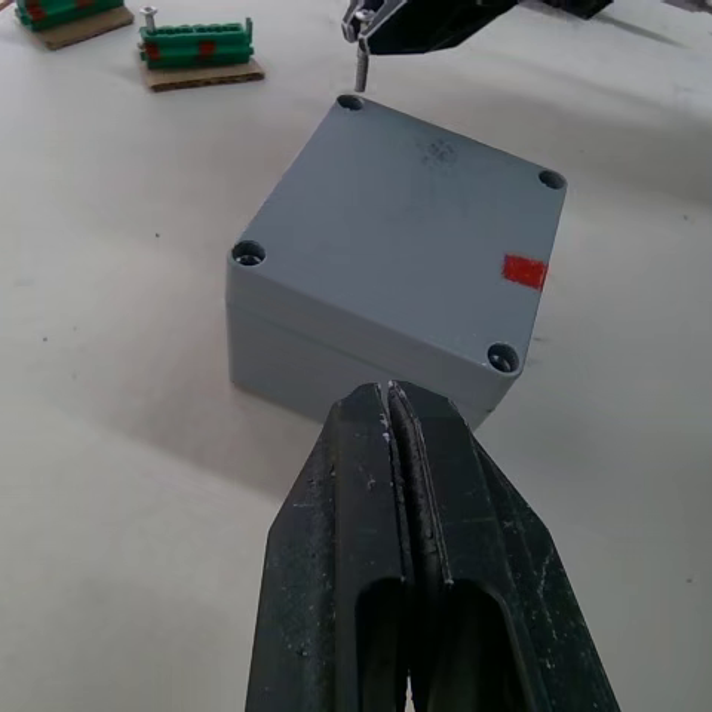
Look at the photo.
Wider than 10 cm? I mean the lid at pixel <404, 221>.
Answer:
no
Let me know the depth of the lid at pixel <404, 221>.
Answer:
approx. 148 mm
